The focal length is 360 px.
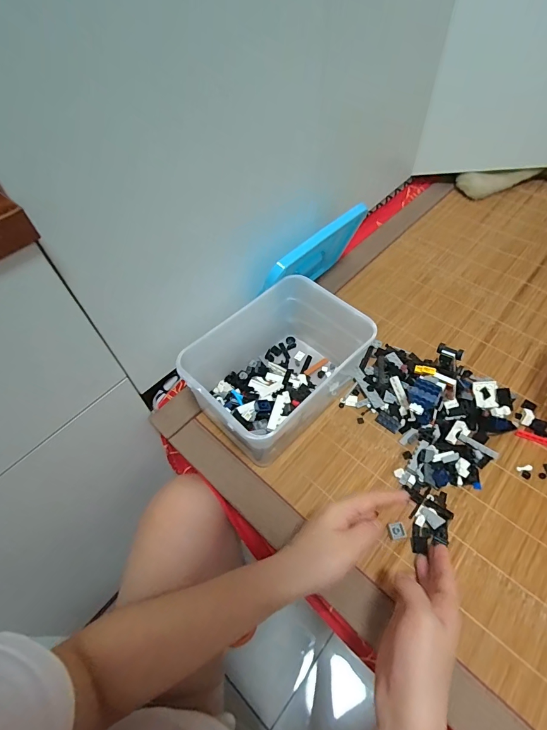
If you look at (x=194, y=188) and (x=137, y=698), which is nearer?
(x=137, y=698)

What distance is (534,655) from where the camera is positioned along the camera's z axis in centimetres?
34.2

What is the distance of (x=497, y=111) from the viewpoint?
753 millimetres

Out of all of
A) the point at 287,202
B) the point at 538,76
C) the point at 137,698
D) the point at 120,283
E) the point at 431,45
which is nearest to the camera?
the point at 137,698

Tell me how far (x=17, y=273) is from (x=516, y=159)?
99.2 centimetres

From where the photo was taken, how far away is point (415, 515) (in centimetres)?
41.9

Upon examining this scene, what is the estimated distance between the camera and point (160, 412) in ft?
1.69

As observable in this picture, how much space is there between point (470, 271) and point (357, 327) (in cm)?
35.4

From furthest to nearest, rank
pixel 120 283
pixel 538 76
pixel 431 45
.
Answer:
pixel 538 76 > pixel 431 45 > pixel 120 283

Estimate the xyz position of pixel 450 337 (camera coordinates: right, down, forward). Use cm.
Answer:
(28.5, -4.4, 57.8)

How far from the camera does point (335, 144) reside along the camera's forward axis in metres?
0.54

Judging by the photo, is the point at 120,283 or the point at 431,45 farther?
the point at 431,45

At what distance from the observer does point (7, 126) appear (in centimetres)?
21.1

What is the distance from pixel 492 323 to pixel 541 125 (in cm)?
51.2

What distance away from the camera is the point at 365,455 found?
46.8 cm

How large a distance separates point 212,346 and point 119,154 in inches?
9.07

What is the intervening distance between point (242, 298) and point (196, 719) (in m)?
0.52

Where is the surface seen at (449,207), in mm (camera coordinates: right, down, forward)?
(388, -348, 792)

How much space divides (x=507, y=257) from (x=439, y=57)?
1.229ft

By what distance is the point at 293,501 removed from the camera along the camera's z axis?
44.1 centimetres

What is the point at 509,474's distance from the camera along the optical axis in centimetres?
44.4

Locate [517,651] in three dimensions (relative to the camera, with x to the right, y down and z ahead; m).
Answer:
(0.234, 0.273, 0.343)
